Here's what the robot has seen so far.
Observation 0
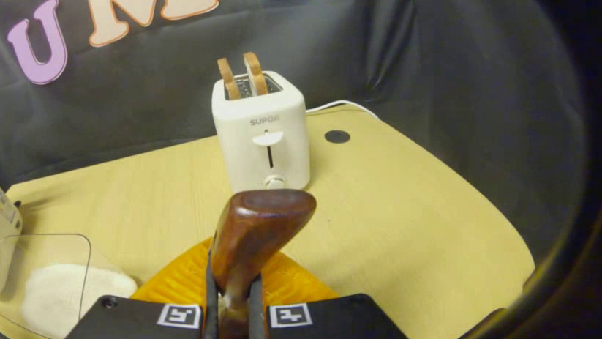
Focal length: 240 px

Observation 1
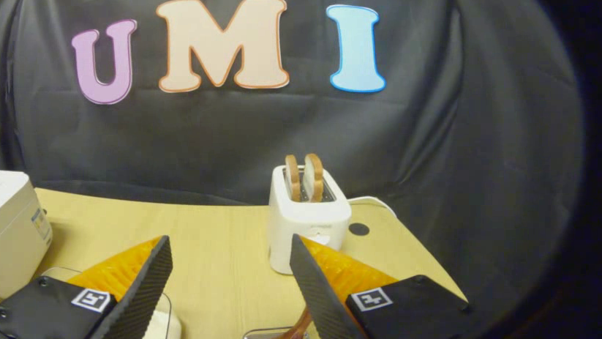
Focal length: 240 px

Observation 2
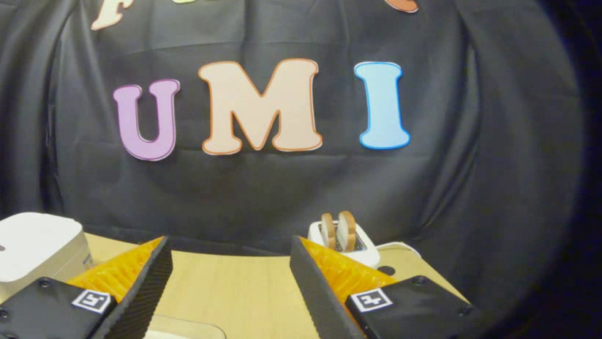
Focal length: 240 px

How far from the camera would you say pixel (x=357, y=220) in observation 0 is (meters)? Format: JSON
{"value_m": 0.32}
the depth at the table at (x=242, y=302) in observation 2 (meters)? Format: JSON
{"value_m": 0.45}
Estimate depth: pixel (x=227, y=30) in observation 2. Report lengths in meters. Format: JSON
{"value_m": 0.61}
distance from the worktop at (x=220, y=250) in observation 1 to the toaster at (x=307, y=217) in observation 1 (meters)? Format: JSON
{"value_m": 0.22}
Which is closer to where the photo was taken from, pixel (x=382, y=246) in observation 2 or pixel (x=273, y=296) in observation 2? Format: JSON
{"value": "pixel (x=273, y=296) in observation 2"}
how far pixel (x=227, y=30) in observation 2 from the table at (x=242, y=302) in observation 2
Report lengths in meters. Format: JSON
{"value_m": 0.88}
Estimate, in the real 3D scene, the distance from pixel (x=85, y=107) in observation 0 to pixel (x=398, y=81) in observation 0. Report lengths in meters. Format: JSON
{"value_m": 0.98}
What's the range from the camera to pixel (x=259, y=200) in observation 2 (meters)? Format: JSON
{"value_m": 0.73}
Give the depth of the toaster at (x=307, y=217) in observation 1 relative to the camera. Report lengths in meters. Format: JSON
{"value_m": 0.37}
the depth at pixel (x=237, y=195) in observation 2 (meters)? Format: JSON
{"value_m": 0.72}
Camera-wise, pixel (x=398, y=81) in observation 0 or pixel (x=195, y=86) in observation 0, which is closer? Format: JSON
{"value": "pixel (x=195, y=86) in observation 0"}
